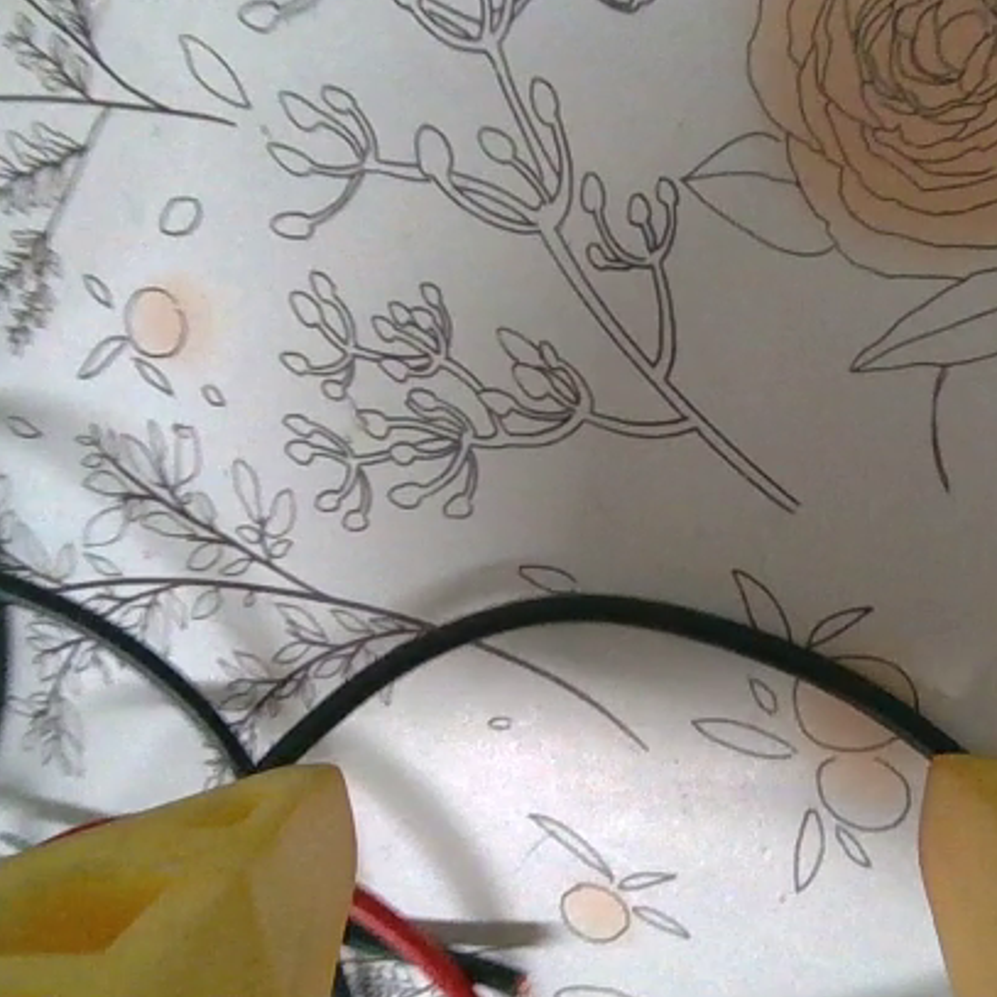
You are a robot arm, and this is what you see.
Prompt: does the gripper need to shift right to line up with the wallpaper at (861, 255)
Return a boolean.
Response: True

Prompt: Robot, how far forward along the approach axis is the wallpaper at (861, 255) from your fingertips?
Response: 0.8 in

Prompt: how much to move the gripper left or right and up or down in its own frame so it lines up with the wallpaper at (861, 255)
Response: Right: 0.8 in and up: 1.9 in

